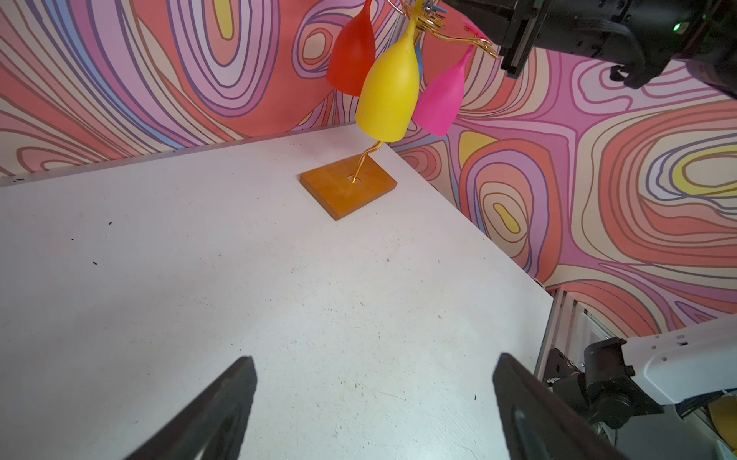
**Camera-to-spot at pixel column 391, row 170 range?
A) 71.2 centimeters
B) 44.6 centimeters**
A) 71.2 centimeters

**How far apart are the spot at pixel column 391, row 170 and the spot at pixel column 673, row 55 in real space, point to point?
A) 31.0 centimeters
B) 158.8 centimeters
C) 92.1 centimeters
D) 53.5 centimeters**
D) 53.5 centimeters

**I want to know how far the spot at pixel column 575, row 271 is from the camera.
A) 130.6 centimeters
B) 63.8 centimeters**
B) 63.8 centimeters

**Judging by depth only, is the spot at pixel column 421, row 429 nearer to the viewer than the spot at pixel column 673, row 55?
A) Yes
B) No**
B) No

